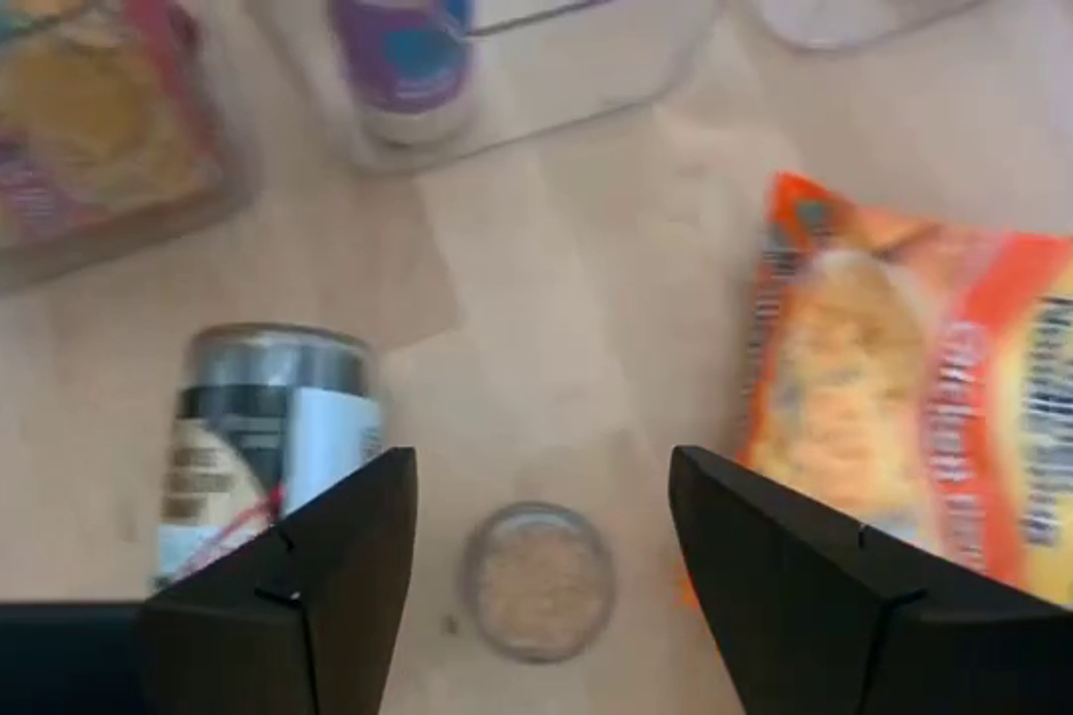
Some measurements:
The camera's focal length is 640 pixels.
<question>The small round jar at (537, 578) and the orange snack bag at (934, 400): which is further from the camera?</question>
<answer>small round jar</answer>
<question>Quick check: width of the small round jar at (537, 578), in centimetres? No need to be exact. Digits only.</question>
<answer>5</answer>
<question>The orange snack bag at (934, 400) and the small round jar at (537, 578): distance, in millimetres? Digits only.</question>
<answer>124</answer>
